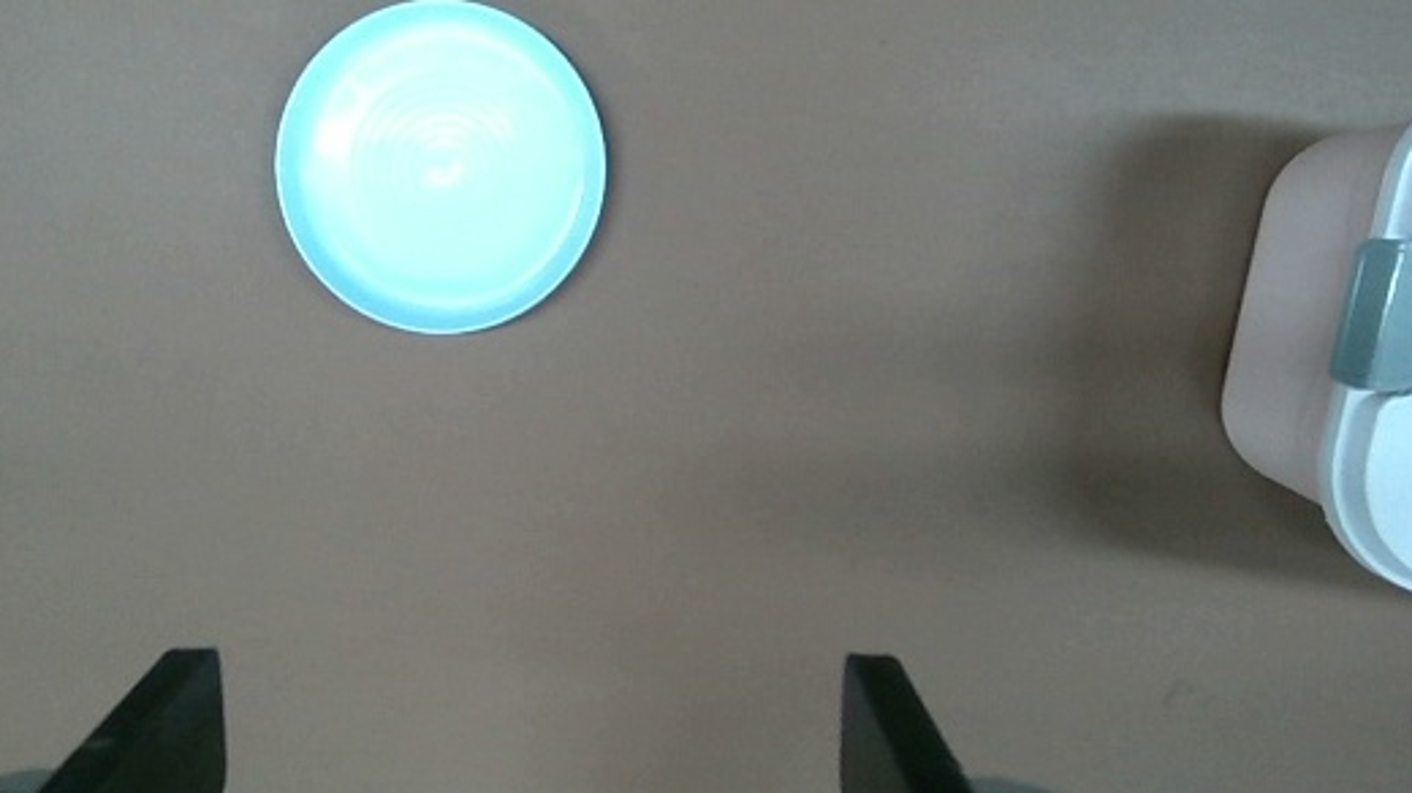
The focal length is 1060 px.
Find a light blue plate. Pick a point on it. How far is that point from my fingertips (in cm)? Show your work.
Where the fingertips would meet: at (531, 713), depth ≈ 16.4 cm
Light blue plate: at (441, 153), depth ≈ 59.9 cm
Ahead = object depth − fingertip depth = 59.9 − 16.4 = 43.5 cm
Right of the fingertips ≈ -7.9 cm
Down from the fingertips ≈ -15.5 cm
Total distance = √(ahead² + right² + down²) = √(43.5² + (-7.9)² + (-15.5)²) = 46.8 cm
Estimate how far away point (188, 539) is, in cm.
63.3
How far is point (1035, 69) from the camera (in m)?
0.589
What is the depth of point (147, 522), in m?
0.633
